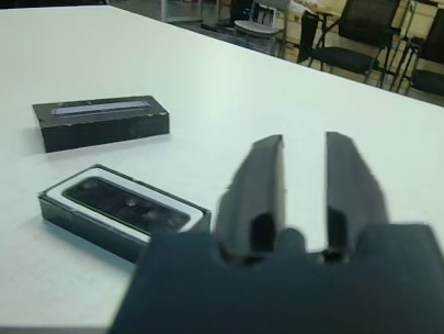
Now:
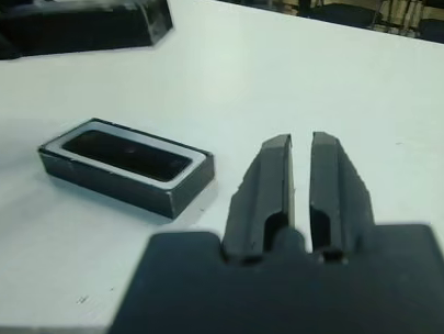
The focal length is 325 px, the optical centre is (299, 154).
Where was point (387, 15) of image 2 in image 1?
[384, 63]
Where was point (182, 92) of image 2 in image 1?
[184, 138]
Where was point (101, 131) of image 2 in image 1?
[103, 179]
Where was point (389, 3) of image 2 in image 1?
[386, 52]
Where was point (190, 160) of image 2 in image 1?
[187, 217]
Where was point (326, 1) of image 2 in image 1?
[327, 44]
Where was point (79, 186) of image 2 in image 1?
[75, 234]
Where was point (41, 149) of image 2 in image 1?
[41, 196]
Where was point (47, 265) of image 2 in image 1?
[37, 320]
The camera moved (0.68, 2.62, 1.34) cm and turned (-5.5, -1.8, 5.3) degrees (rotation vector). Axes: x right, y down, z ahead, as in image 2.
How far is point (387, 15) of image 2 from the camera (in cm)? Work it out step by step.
In image 1: (384, 63)
Lens distortion: small
Corrected for the turn = (384, 63) rotated by (5.5, 1.8, -5.3) degrees = (387, 19)
Shift in y = 19 - 15 = 4 px, too small to triangulate
Estimated depth ~ 274.0 cm
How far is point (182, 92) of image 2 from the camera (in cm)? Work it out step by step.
In image 1: (184, 138)
Lens distortion: small
Corrected for the turn = (184, 138) rotated by (5.5, 1.8, -5.3) degrees = (192, 117)
Shift in y = 117 - 92 = 25 px
Pixels from centre = 117 - 154 = -37 px
Depth = (focal length * move down - pixels from centre * move ahead) / shift = (325 * 2.62 - (-37) * 1.34) / 25 = (851.5 - (-49.58)) / 25 = 901.08 / 25 = 36.0 cm
